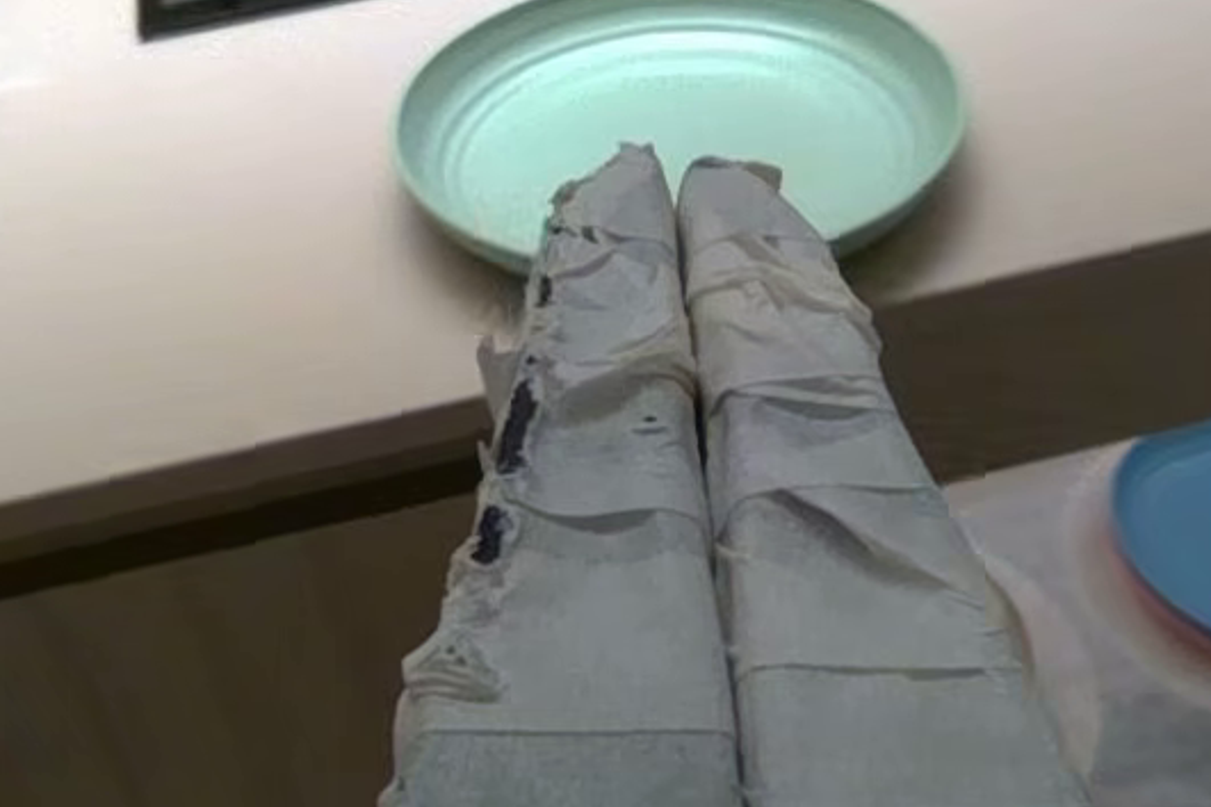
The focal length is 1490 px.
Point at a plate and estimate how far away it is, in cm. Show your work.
Position in the image: (685, 87)
Edge pixels: (392, 135), (961, 99)
Size in pixels = √((961 − 392)² + (135 − 99)²) = 570 px
Real size ≈ 20.2 cm
Distance = focal length × real size / size in pixels = 1490 × 20.2 / 570 = 52.8 cm
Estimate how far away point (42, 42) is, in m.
0.668
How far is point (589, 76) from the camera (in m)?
0.587
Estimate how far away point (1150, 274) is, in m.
0.486
